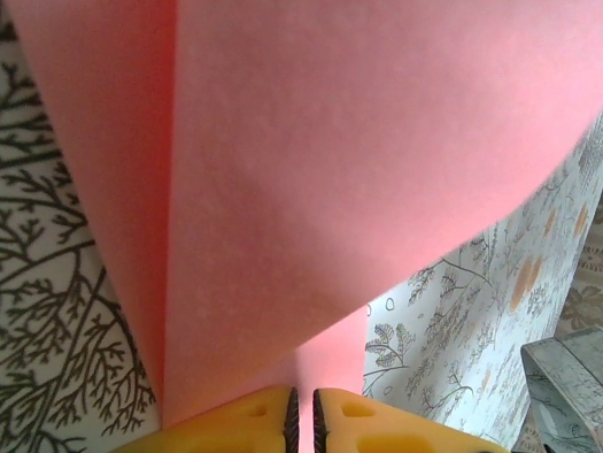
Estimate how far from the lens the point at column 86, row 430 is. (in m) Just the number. 0.060
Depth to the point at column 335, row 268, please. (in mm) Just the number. 89
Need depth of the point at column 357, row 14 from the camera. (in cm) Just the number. 7.3
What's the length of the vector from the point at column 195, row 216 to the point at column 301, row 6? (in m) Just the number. 0.034
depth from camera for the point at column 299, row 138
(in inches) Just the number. 2.8
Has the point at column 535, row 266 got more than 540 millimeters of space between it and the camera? no
